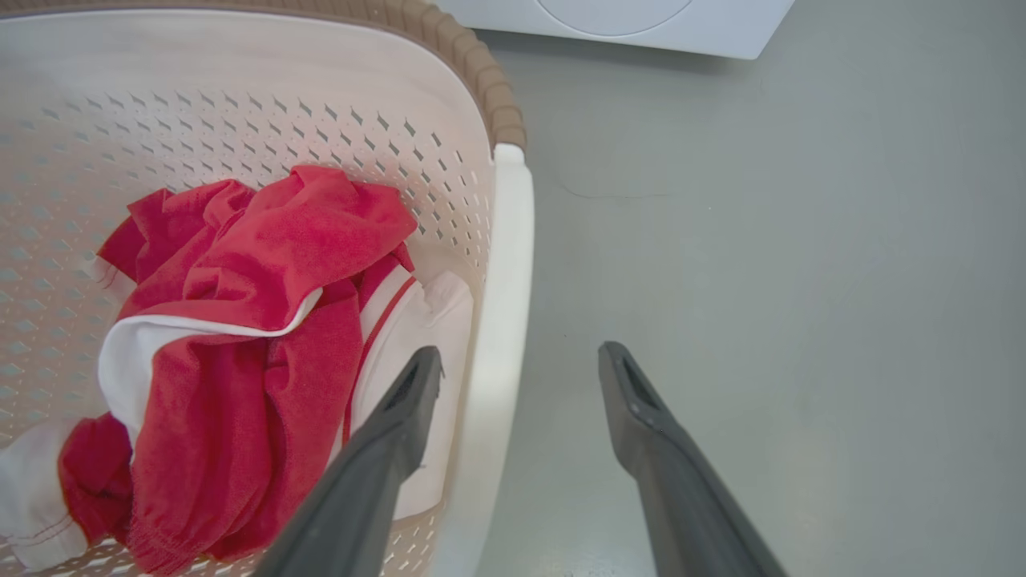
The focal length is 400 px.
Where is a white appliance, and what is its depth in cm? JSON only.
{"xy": [710, 26], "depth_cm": 25.8}
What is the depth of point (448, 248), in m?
0.212
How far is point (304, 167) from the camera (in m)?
0.195
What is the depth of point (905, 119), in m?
0.272
